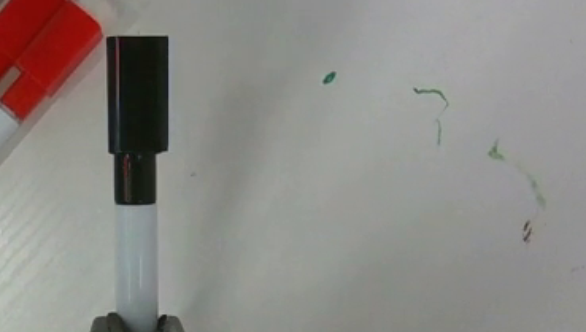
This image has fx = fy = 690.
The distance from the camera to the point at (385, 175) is 8 inches.
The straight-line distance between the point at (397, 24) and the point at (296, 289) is 3 inches.
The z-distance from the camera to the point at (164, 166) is 8 inches.
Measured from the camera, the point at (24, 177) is 7 inches away.
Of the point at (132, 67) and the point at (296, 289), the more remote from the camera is the point at (296, 289).
